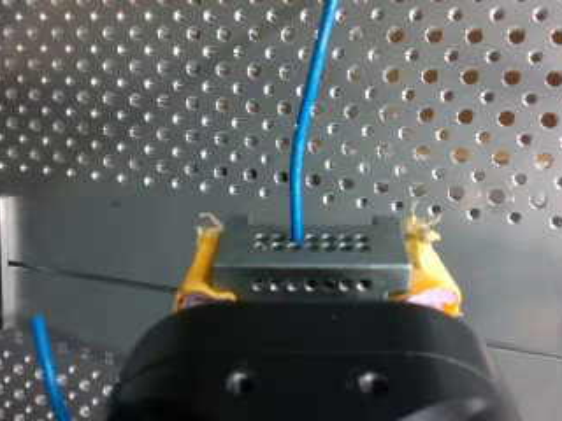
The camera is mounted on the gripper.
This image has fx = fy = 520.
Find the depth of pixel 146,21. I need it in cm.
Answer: Its depth is about 32.9cm.
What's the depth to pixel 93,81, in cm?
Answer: 34.9cm from the camera.
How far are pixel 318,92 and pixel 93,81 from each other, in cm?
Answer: roughly 15.3cm
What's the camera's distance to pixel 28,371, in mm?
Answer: I'd estimate 400mm.
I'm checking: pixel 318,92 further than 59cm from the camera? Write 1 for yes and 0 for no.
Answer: 0
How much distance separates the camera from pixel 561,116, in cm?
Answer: Looks like 25.4cm.
